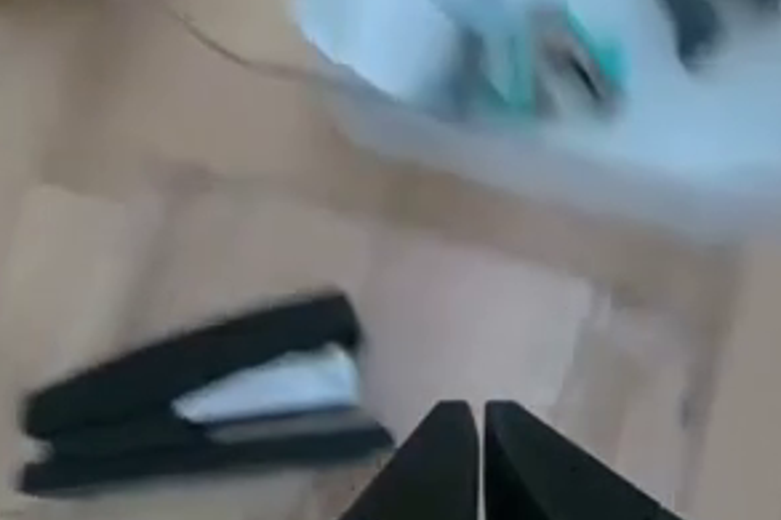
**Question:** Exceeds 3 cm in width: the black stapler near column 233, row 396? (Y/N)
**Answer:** Y

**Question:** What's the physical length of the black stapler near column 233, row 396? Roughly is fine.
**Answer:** about 11 cm

